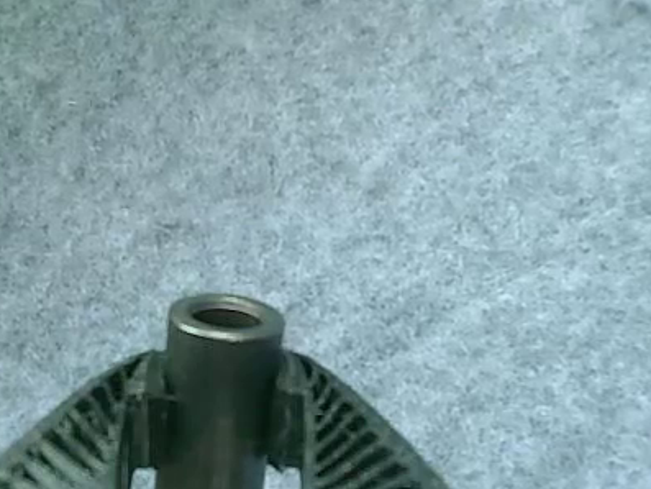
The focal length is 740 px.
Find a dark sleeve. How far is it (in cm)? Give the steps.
Pixel: (218, 430)
Edge pixels: (162, 407), (272, 422)
Size in the image = √((272 − 162)² + (422 − 407)²) = 111 px
Physical size ≈ 1.8 cm
Distance from the camera = focal length × physical size / size in the image = 740 × 1.8 / 111 = 12.0 cm
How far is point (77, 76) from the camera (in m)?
0.237
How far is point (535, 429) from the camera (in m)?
0.171
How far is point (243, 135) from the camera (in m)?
0.214
